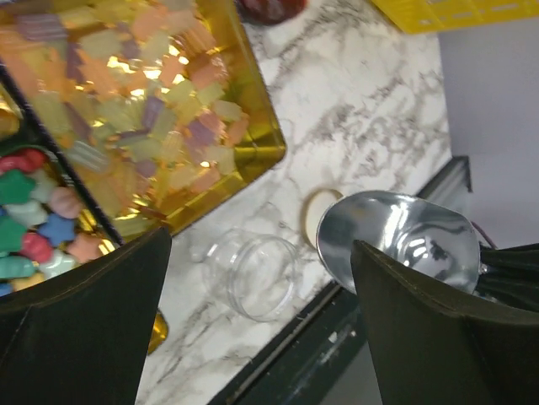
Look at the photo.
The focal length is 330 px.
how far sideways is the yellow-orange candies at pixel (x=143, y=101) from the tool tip 97 mm to the left.
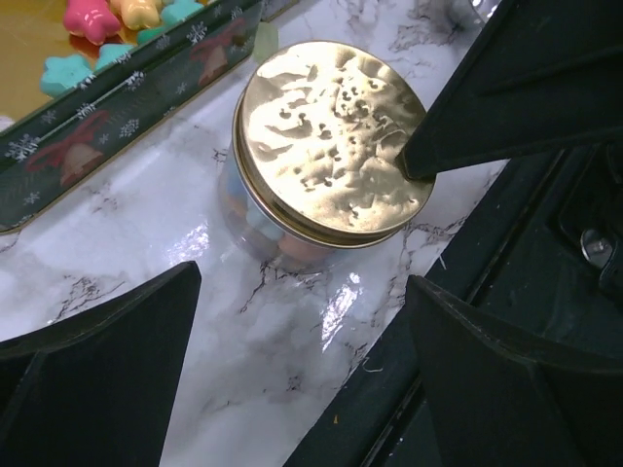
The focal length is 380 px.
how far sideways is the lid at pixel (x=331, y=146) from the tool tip 13 mm to the right.
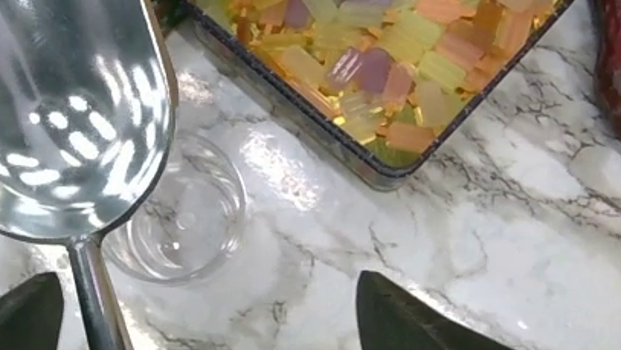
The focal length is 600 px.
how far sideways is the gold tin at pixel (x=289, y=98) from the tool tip 39 mm to the right.
